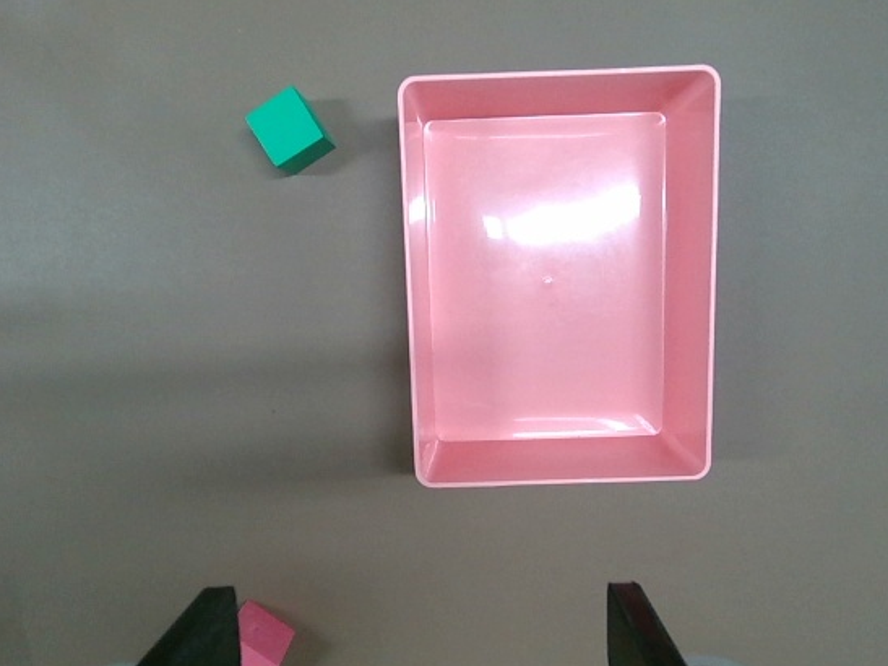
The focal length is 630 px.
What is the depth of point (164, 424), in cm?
61.5
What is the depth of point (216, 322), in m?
0.597
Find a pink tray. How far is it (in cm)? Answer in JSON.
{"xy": [557, 460], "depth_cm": 55.4}
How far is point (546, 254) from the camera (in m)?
0.579
